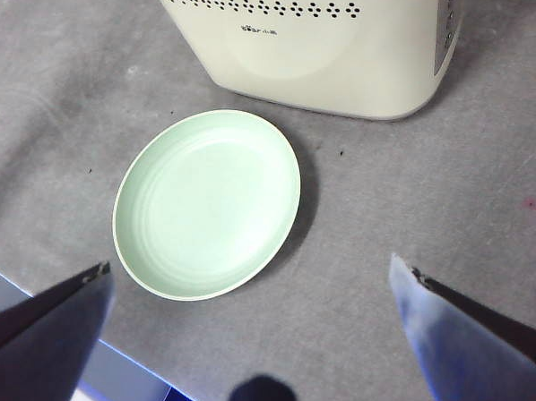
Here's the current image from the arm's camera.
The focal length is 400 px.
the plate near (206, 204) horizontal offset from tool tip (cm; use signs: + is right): -5.0
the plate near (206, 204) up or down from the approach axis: down
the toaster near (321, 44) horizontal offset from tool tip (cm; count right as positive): 4.9
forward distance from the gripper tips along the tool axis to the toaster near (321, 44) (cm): 21.0
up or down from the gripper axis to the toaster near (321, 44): up
